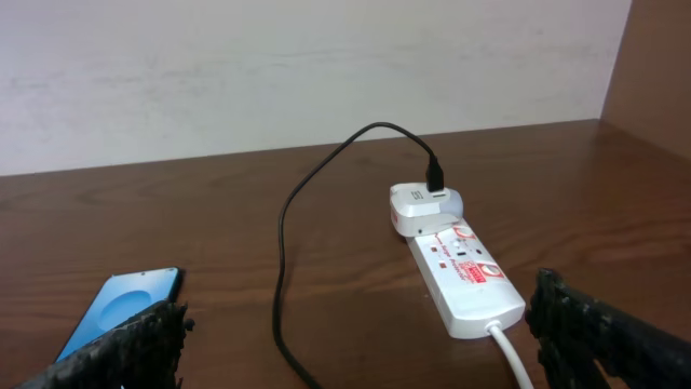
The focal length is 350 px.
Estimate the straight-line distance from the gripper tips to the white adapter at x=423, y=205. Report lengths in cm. My estimate: 25.8 centimeters.
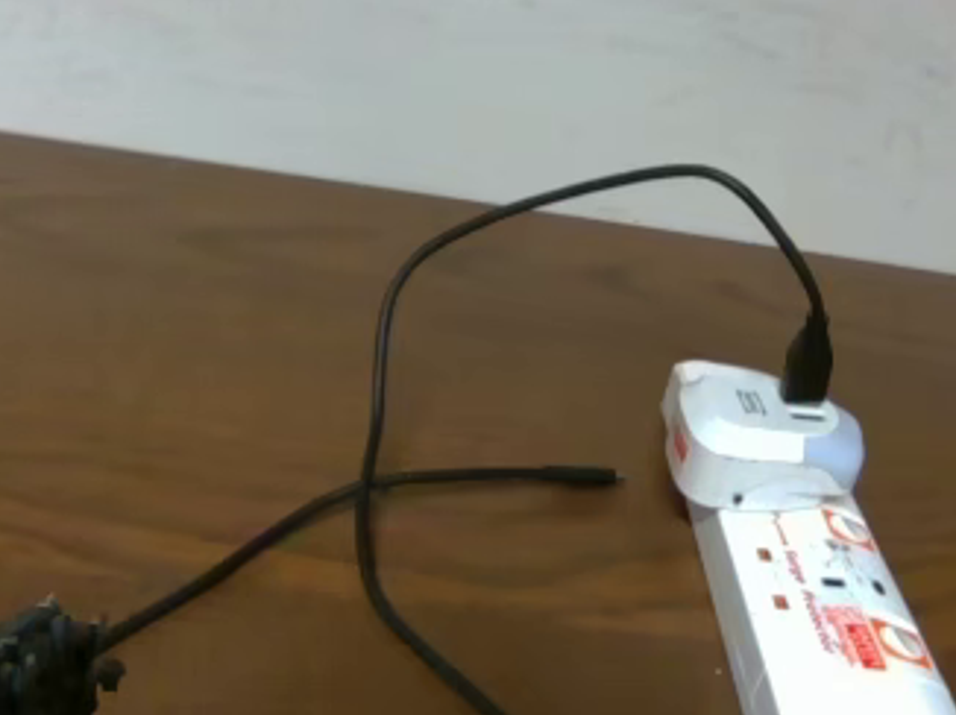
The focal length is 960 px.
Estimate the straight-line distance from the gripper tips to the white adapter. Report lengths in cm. My estimate: 26.1 centimeters.
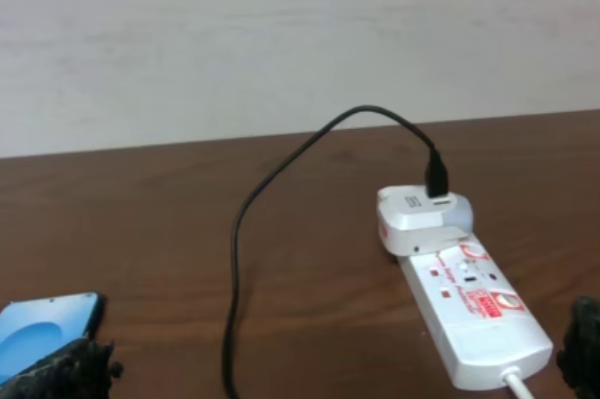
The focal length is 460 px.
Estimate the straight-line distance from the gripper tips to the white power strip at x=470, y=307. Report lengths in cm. My estimate: 23.1 centimeters.
